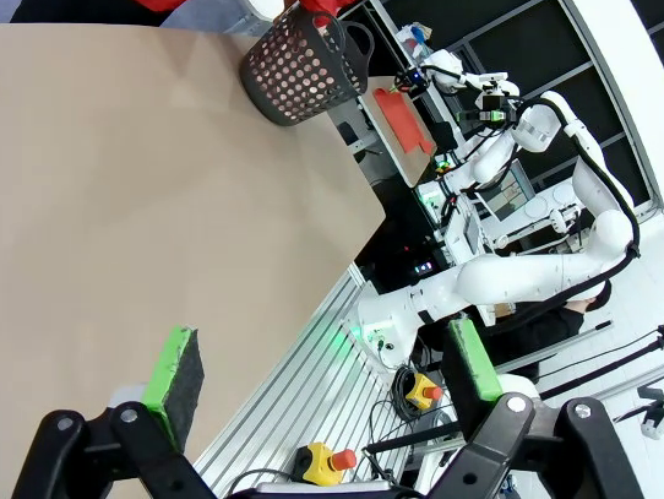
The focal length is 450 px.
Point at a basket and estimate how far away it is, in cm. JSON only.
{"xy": [298, 68], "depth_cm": 83.0}
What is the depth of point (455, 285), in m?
1.033
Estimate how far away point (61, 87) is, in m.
0.497
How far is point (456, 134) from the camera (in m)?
4.549
